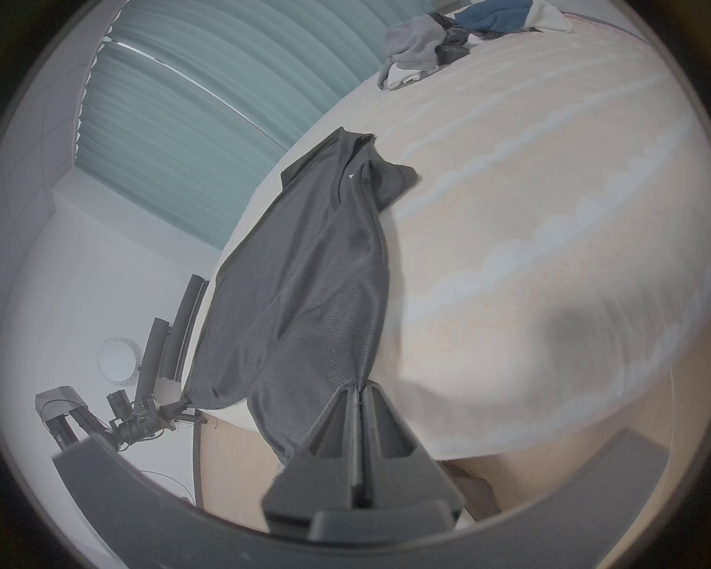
How far into the scene is point (x=401, y=295), counting from the camera?
[1] 10.0 inches [2] 6.6 inches [3] 4.3 inches
3
Give the depth of point (x=359, y=301) relative to the camera.
[1] 2.1 inches [2] 0.9 inches [3] 9.9 inches [4] 4.5 inches
4
What's the distance from my viewpoint to point (x=501, y=249)?
[1] 3.1 inches [2] 1.6 inches [3] 0.8 inches
1
Camera distance of point (x=407, y=199)?
[1] 9.3 inches [2] 5.5 inches
2
Based on this photo, what's the distance between point (x=396, y=110) and point (x=401, y=295)?
[1] 12.1 inches [2] 17.7 inches
1
Depth ordering question: point (x=404, y=401) in front of point (x=356, y=273) relative to the camera?
[1] Yes [2] No
1
